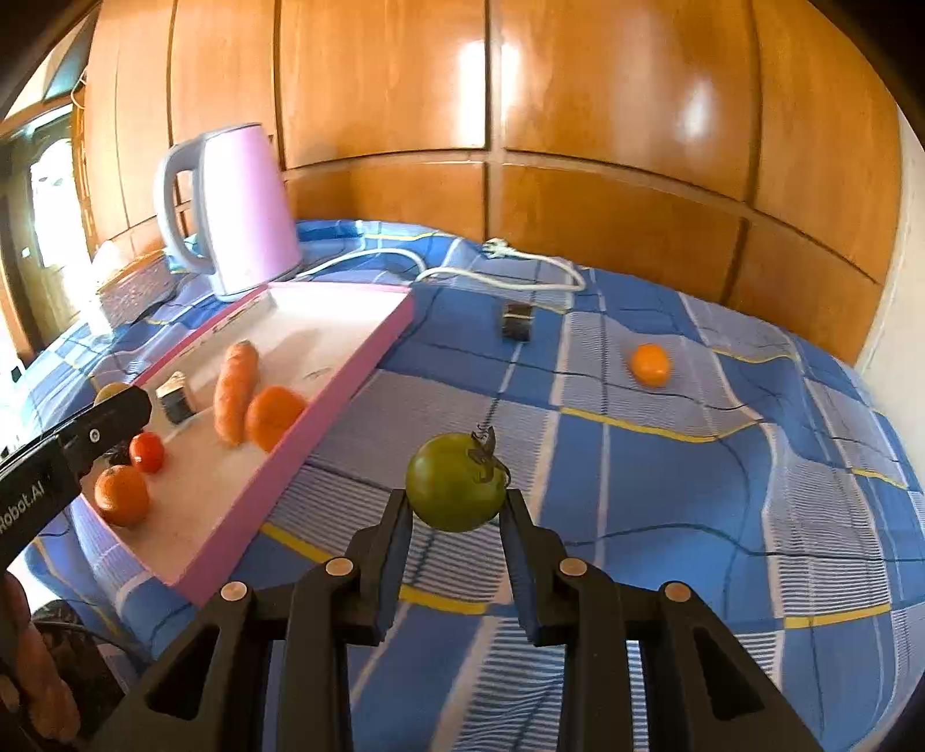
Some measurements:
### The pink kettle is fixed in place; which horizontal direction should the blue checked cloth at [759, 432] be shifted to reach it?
left

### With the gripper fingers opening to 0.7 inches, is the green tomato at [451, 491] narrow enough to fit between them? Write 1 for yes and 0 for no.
0

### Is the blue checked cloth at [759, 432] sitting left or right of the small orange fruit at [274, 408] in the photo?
right

